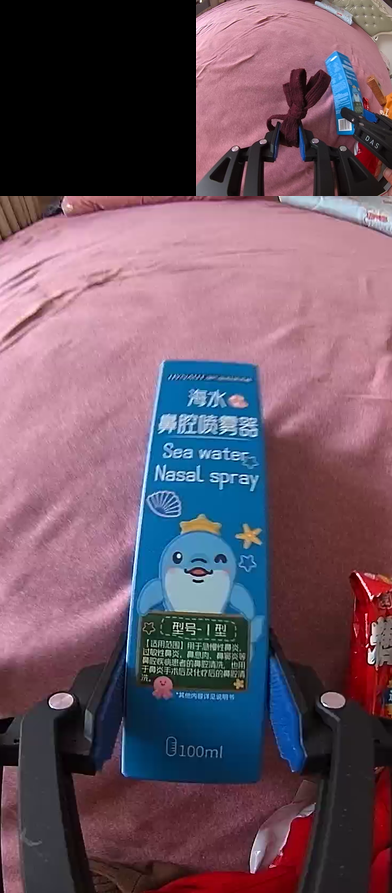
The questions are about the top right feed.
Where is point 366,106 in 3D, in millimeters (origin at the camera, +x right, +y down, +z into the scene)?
(183, 18, 181)

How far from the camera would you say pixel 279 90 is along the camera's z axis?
0.532ft

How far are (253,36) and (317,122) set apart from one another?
260 millimetres

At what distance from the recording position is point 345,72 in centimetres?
16.1

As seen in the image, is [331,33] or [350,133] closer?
[350,133]

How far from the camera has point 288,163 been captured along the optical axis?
124mm

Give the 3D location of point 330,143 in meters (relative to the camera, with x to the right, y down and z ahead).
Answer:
(0.074, 0.089, 0.156)

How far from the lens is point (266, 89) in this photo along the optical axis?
0.512 ft

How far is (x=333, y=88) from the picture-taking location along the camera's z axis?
188 mm

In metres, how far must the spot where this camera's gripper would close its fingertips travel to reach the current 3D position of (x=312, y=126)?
0.050

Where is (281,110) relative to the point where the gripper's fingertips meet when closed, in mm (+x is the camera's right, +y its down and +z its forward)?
(-14, -18, 23)

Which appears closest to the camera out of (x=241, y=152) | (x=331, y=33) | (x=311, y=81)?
(x=241, y=152)

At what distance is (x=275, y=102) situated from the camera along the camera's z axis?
0.154m

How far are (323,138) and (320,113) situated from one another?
1.88 inches

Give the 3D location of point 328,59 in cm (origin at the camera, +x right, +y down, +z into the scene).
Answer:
(8.5, -9.4, 20.4)

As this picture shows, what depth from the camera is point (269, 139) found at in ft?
0.265

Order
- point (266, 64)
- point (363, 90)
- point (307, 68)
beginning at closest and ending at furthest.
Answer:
point (266, 64), point (307, 68), point (363, 90)

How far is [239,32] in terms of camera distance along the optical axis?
188 mm

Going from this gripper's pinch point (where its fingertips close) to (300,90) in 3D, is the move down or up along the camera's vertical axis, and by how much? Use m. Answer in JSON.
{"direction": "up", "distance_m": 0.047}

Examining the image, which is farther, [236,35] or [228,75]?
[236,35]

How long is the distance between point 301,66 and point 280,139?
153 mm

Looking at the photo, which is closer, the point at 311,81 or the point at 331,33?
the point at 311,81

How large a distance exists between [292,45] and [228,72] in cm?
16.4

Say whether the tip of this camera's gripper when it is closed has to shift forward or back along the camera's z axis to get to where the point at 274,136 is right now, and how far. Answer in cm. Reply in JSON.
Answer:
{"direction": "back", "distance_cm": 4.6}

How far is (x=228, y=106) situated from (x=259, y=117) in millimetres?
59

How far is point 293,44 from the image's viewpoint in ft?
0.698

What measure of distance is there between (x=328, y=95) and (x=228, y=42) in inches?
11.22
